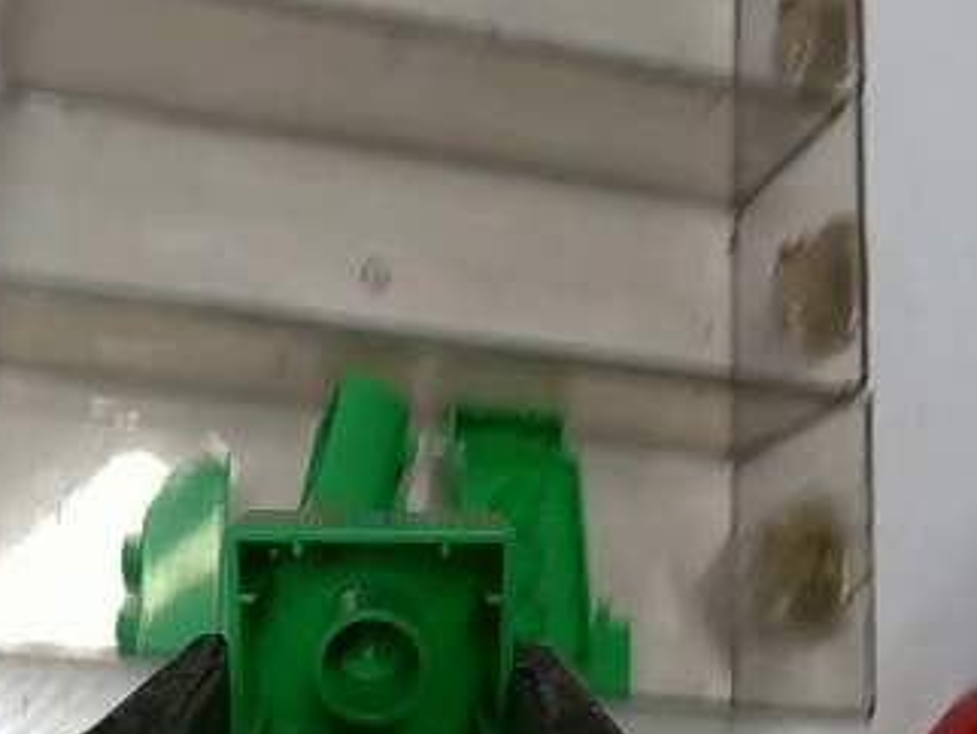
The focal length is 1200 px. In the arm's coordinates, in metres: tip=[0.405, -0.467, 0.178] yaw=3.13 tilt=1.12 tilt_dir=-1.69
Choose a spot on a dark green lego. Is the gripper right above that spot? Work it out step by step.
Dark green lego: pixel (365, 623)
Spot straight below the gripper: (377, 669)
Gap right in the image ≈ -0.004 m
Gap up in the image ≈ 0.004 m
Image right, in the arm's axes = (cos(yaw), sin(yaw)) = (cos(3.13), sin(3.13)) = (-1.000, 0.012)
Image up, in the arm's axes = (-sin(yaw), cos(yaw)) = (-0.012, -1.000)
Move = gap right × image right + gap up × image up = -0.004 × (-1.000, 0.012) + 0.004 × (-0.012, -1.000) = (0.004, -0.004) m
Target = tip + move = (0.405, -0.467) + (0.004, -0.004) = (0.409, -0.471) m
Length of the move = √(0.004² + (-0.004)²) = 0.006 m
Lined up (within 0.02 m)? 0.006 < 0.02, so yes
